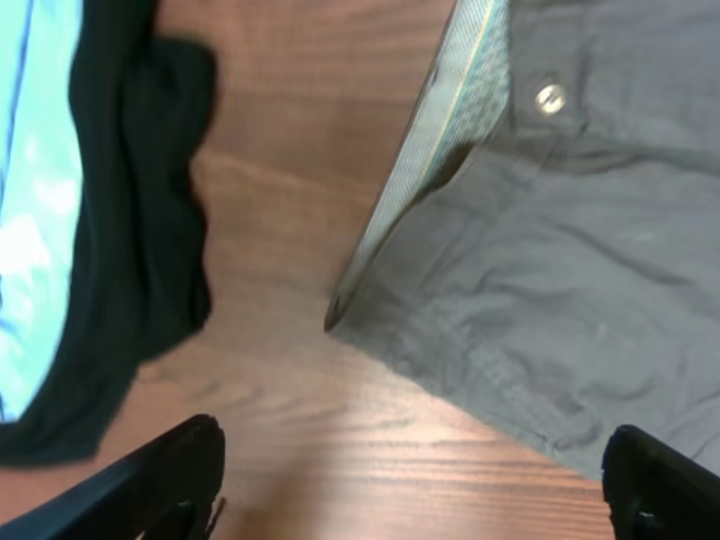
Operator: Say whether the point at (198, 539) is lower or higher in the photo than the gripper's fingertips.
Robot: lower
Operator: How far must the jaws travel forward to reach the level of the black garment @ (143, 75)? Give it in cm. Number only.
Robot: 21.0
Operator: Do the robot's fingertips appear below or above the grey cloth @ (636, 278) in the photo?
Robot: below
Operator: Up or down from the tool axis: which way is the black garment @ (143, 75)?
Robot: up
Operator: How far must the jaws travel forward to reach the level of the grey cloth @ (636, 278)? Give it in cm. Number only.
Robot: 21.8
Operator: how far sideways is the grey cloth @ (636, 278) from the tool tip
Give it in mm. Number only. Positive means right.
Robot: +146
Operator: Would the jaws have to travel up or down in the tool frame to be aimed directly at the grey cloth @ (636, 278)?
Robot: down
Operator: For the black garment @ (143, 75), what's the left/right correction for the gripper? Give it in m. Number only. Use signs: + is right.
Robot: -0.148
